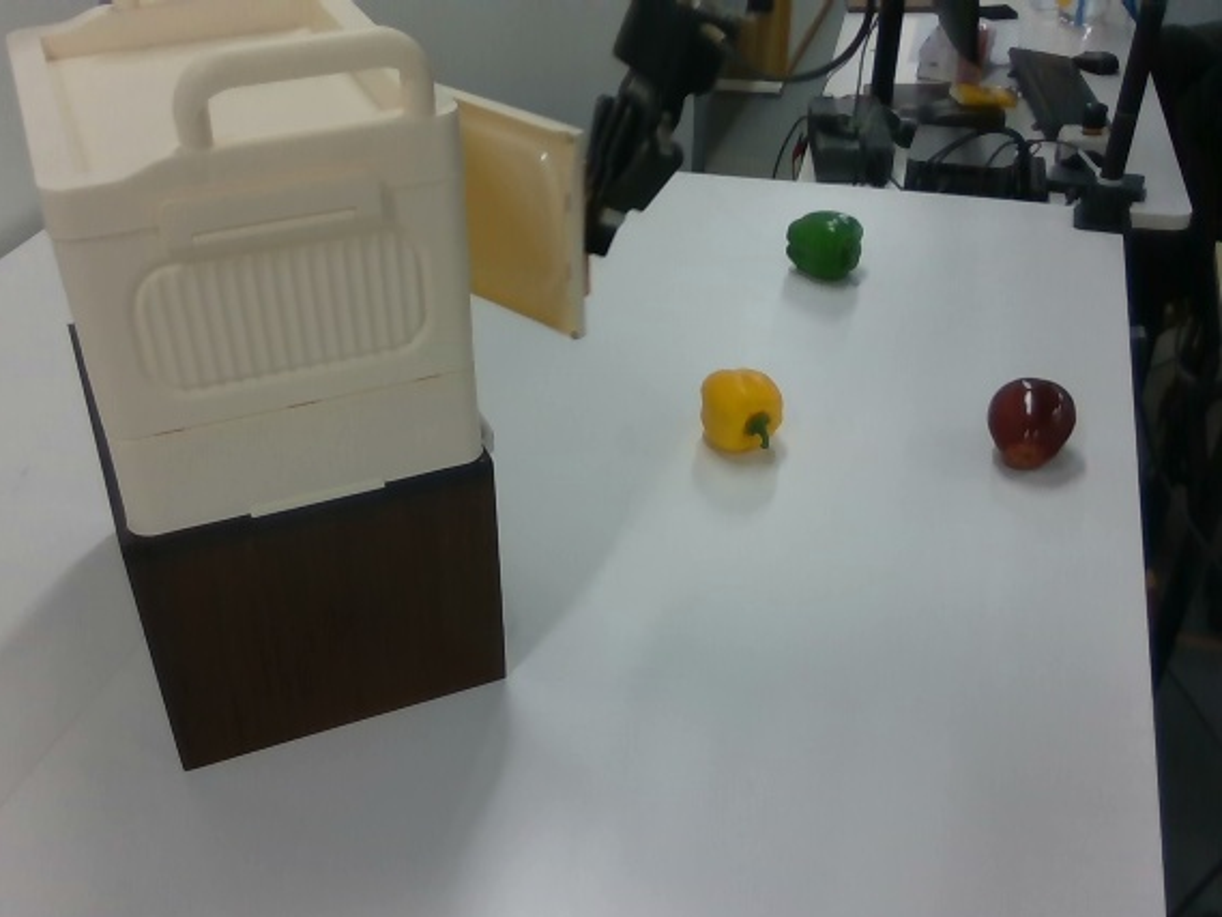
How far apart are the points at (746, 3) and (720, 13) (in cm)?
1.8
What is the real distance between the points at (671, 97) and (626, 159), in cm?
5.5
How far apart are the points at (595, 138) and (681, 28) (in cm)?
12.3
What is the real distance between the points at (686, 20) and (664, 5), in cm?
1.7
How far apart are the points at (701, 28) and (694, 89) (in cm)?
3.9
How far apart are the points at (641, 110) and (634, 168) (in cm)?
4.5
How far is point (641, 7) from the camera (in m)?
0.866
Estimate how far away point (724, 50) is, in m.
0.876
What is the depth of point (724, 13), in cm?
86.2
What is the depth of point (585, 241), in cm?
94.1
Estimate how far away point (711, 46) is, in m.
0.864
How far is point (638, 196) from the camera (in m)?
0.906
